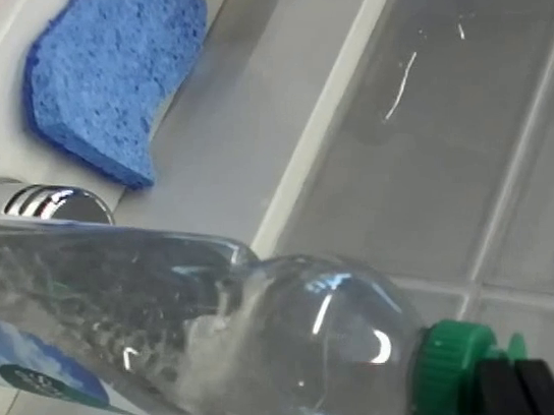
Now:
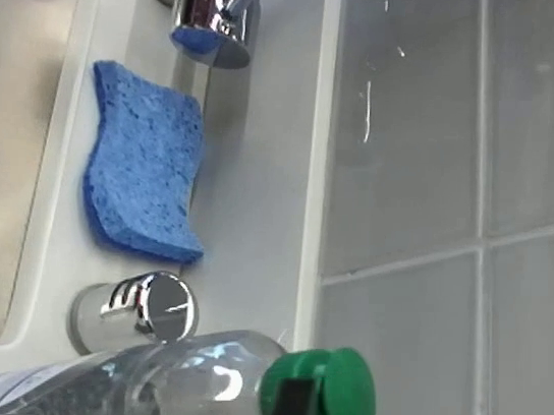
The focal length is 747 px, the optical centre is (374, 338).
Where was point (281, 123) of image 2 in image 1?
[294, 64]
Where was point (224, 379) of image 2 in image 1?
moved
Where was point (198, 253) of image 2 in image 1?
[146, 181]
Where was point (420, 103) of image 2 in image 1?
[459, 96]
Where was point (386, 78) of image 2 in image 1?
[430, 54]
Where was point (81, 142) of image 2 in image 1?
[46, 3]
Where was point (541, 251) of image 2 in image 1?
[538, 325]
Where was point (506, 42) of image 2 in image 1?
out of view
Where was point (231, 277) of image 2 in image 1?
[174, 221]
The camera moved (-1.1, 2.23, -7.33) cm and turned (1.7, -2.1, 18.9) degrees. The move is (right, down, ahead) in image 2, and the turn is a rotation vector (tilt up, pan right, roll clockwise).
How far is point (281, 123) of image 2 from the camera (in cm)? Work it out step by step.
In image 1: (294, 64)
Lens distortion: small
Corrected for the turn = (294, 64) rotated by (-1.7, 2.1, -18.9) degrees = (242, 125)
Shift in x = 242 - 281 = -39 px
Pixels from centre = 242 - 374 = -132 px
Depth = (focal length * move right - pixels from centre * move ahead) / shift = (747 * (-1.1) - (-132) * (-7.33)) / (-39) = (-821.7 - 967.56) / (-39) = -1789.26 / (-39) = 45.9 cm
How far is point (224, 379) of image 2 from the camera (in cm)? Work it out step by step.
In image 1: it moved, so can't triangulate
Estimated depth: about 22.4 cm
